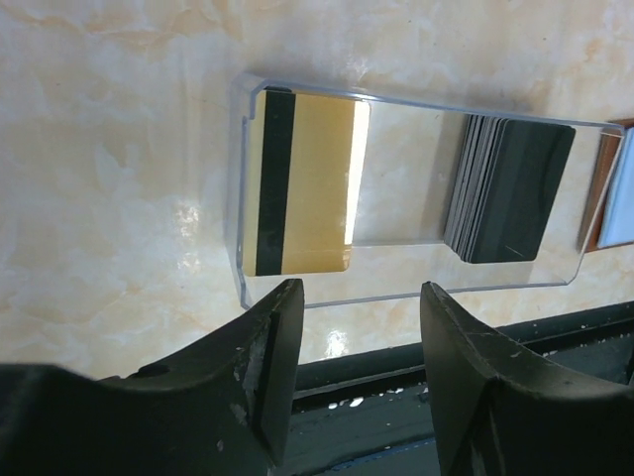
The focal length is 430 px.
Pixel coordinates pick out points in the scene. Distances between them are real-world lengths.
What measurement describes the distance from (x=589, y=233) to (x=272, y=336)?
318mm

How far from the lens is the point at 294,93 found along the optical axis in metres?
0.181

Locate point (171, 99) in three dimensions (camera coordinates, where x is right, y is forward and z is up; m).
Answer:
(-0.065, 0.200, 0.063)

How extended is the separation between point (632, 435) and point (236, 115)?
0.204 m

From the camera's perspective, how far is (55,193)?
0.202 m

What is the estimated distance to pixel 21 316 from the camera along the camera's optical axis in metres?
0.219

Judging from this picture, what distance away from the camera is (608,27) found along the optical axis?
25.4 centimetres

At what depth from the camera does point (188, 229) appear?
0.743 feet

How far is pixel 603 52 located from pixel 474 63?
102 millimetres

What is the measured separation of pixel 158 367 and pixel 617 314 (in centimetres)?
45.3

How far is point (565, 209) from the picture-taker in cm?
30.4

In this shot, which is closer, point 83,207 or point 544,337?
point 83,207

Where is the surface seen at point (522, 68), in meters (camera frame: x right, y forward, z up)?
(0.125, 0.247, 0.103)

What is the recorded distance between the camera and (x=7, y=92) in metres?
0.183

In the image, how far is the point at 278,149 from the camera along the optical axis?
18.9cm

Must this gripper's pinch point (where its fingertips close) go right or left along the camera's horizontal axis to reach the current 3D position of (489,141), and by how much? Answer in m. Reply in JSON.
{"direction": "right", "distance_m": 0.080}

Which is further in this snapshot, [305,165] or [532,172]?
[532,172]

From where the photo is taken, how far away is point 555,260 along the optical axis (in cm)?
32.3

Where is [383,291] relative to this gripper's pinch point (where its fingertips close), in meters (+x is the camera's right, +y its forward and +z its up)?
(0.030, 0.133, -0.016)

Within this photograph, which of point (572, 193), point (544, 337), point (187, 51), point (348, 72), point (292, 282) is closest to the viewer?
point (292, 282)

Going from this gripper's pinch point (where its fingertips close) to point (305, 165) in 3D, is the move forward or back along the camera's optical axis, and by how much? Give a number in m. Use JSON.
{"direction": "forward", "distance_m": 0.047}

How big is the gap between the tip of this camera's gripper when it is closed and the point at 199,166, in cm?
11.2

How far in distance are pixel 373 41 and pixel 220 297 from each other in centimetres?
16.0

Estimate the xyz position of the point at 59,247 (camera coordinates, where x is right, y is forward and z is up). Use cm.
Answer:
(-12.0, 21.2, -0.4)

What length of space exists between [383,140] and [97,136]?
141mm

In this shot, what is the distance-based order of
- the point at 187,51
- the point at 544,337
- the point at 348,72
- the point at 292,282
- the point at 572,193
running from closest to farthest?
the point at 292,282 → the point at 187,51 → the point at 348,72 → the point at 572,193 → the point at 544,337

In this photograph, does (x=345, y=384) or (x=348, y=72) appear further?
(x=345, y=384)
